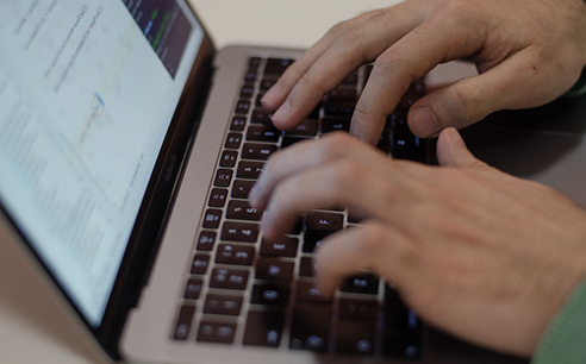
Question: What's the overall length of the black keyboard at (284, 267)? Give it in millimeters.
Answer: 230 millimeters

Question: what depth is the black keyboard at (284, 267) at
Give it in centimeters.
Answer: 51.0 centimeters

